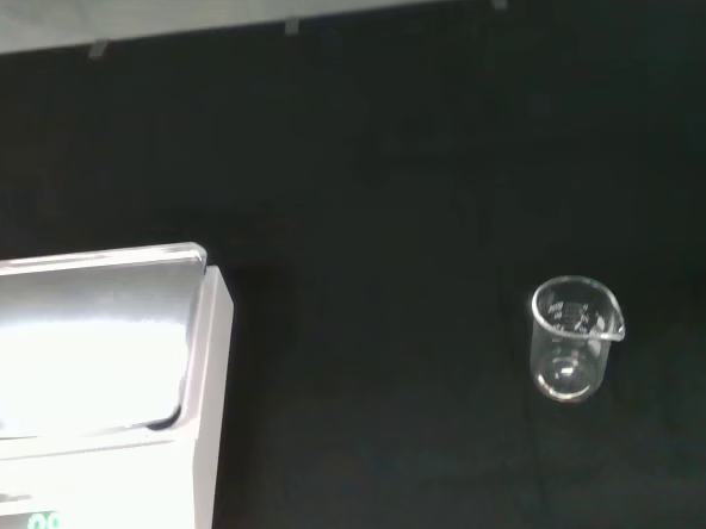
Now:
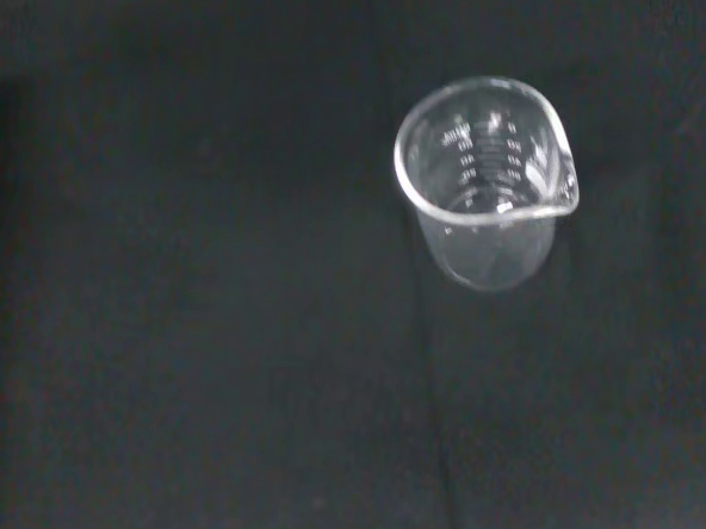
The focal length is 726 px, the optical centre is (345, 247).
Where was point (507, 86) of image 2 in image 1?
[588, 282]
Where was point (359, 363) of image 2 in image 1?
[488, 431]
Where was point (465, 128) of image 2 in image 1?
[561, 304]
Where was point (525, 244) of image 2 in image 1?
[593, 364]
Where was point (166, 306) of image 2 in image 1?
[368, 389]
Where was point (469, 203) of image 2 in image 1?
[555, 351]
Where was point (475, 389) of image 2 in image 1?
[558, 450]
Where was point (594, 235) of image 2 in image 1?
[624, 380]
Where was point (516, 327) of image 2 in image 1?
[581, 421]
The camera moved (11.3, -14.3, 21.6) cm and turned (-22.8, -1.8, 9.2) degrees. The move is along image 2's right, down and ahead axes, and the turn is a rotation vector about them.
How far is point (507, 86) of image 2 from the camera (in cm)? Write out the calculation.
Match in image 1: (588, 282)
Lens distortion: small
Without the rotation = (588, 282) rotated by (22.8, 1.8, -9.2) degrees = (611, -65)
Shift in y = -65 - 86 = -151 px
Pixels from centre = -65 - 247 = -312 px
Depth = (focal length * move down - pixels from centre * move ahead) / shift = (726 * (-14.3) - (-312) * 21.6) / (-151) = (-10381.8 - (-6739.2)) / (-151) = -3642.6 / (-151) = 24.1 cm
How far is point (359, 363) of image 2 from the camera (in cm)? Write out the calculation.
Match in image 1: (488, 431)
Lens distortion: small
Without the rotation = (488, 431) rotated by (22.8, 1.8, -9.2) degrees = (514, 112)
Shift in y = 112 - 363 = -251 px
Pixels from centre = 112 - 247 = -135 px
Depth = (focal length * move down - pixels from centre * move ahead) / shift = (726 * (-14.3) - (-135) * 21.6) / (-251) = (-10381.8 - (-2916)) / (-251) = -7465.8 / (-251) = 29.7 cm
